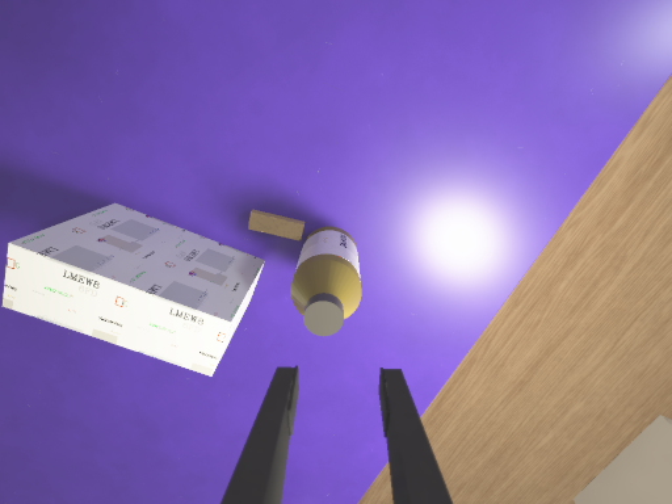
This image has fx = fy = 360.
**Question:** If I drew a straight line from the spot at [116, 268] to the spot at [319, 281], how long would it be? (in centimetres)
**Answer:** 16.0 cm.

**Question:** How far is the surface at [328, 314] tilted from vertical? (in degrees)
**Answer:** 90°.

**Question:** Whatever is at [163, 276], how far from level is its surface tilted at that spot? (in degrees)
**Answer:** 90°.

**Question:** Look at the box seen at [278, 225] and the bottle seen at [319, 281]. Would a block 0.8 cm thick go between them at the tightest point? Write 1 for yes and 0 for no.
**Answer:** 0

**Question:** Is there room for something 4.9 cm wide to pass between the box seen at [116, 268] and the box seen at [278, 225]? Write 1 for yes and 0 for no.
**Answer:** 0

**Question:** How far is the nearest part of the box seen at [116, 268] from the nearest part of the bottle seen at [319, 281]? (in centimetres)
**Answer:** 4.3 cm.

